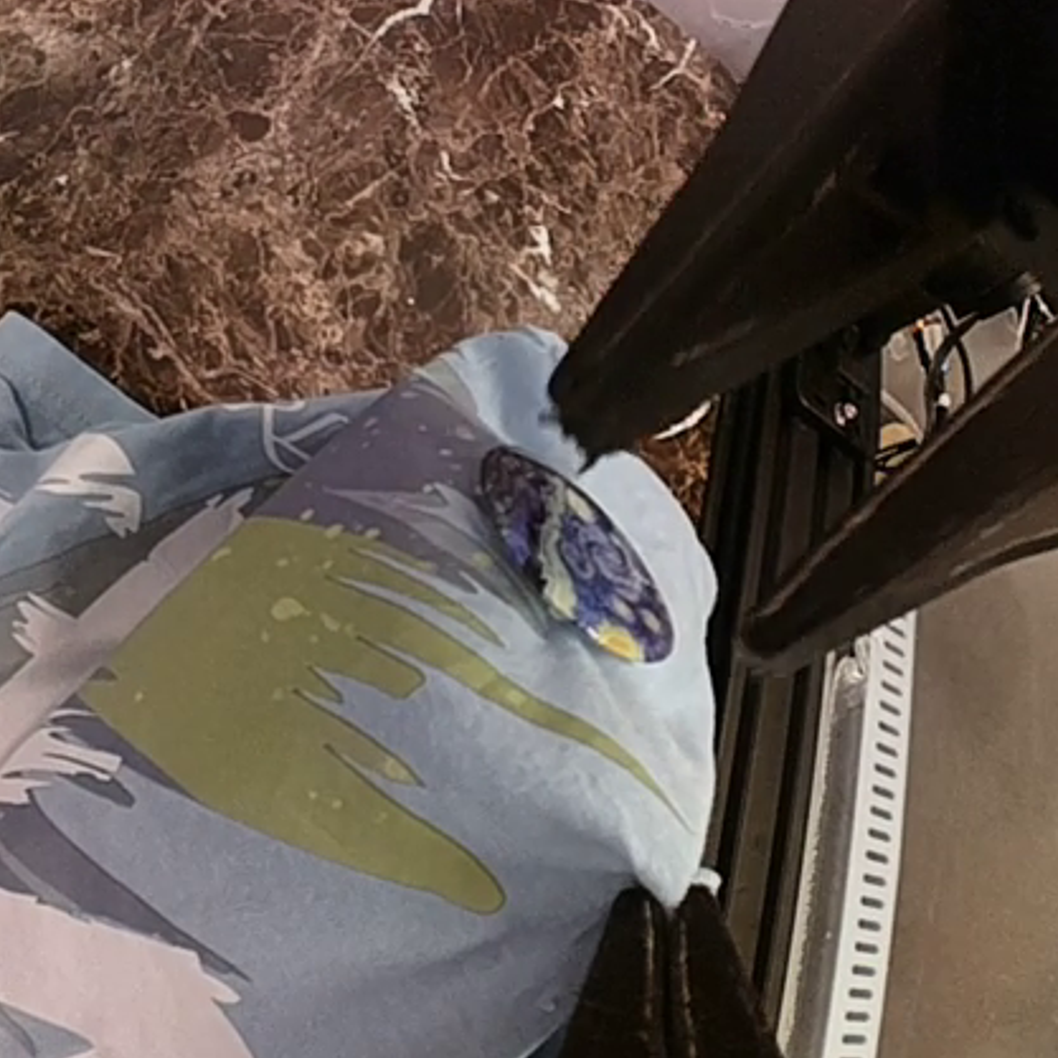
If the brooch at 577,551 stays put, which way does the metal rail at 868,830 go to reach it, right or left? Left
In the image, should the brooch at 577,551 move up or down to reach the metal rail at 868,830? Down
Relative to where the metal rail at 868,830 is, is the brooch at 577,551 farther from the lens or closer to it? Closer
